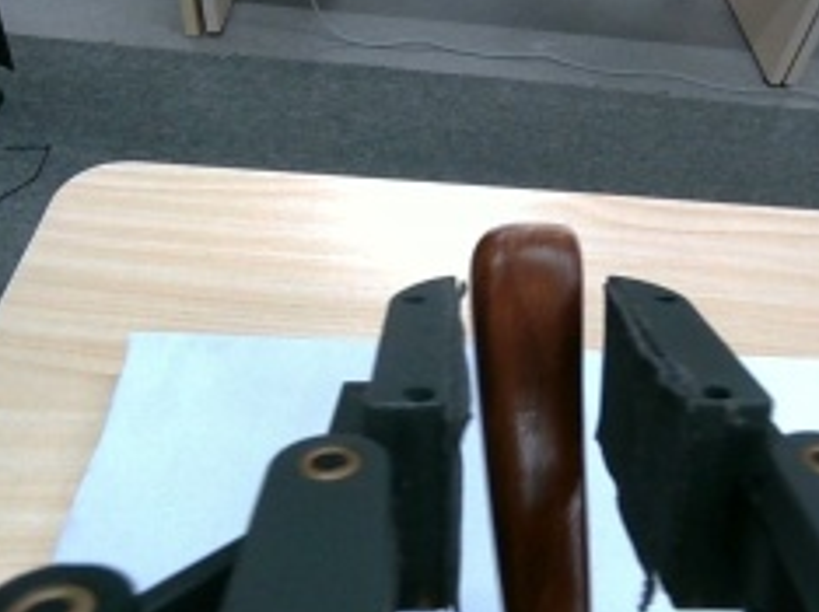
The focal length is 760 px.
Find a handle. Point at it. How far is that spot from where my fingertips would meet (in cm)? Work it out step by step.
Where the fingertips would meet: at (539, 331), depth ≈ 11.2 cm
Handle: at (526, 260), depth ≈ 8.5 cm
Ahead = object depth - fingertip depth = 8.5 - 11.2 = -2.7 cm
Right of the fingertips ≈ -0.4 cm
Down from the fingertips ≈ -1.0 cm
Straight-line distance = √(ahead² + right² + down²) = √((-2.7)² + (-0.4)² + (-1.0)²) = 2.9 cm
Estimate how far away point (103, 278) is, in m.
0.26
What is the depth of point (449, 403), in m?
0.07
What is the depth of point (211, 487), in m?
0.20
